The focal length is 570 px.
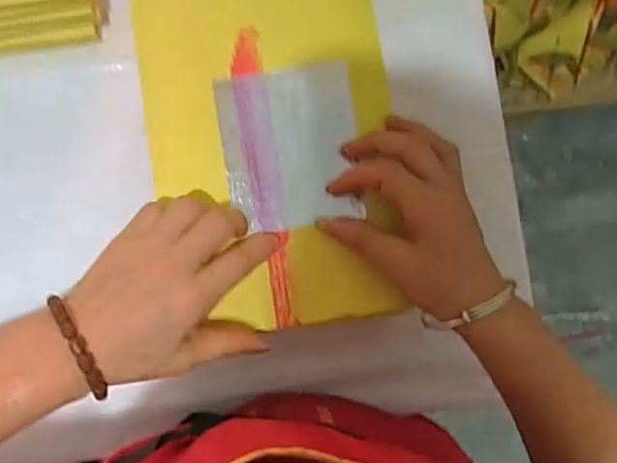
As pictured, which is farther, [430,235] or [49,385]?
[430,235]

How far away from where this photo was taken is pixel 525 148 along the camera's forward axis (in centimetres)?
150.8

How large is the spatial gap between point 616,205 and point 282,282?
1393 mm

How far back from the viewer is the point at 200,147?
0.366 meters

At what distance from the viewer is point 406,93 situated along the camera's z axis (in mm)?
474

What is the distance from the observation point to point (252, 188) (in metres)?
0.369

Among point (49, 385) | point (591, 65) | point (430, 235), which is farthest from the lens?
point (591, 65)

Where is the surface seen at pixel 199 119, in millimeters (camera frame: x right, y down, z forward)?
(-71, -72, 368)

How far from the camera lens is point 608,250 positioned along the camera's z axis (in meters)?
1.529

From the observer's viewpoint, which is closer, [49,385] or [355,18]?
[49,385]

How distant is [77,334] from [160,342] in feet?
0.141

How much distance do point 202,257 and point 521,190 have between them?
4.018 ft

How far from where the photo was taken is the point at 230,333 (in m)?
0.332

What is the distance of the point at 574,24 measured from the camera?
3.328 ft

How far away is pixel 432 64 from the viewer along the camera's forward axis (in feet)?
1.551

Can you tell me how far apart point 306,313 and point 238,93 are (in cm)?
14.8

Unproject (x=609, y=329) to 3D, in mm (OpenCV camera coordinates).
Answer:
(719, 240, 1440)

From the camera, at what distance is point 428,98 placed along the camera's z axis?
47.4 cm

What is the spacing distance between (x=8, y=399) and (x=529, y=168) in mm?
1465

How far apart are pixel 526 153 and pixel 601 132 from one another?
0.166 meters

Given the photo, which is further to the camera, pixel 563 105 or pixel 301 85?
pixel 563 105

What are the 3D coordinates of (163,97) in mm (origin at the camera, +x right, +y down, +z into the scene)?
(-94, -86, 363)

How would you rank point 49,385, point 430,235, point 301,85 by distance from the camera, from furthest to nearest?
point 301,85 → point 430,235 → point 49,385
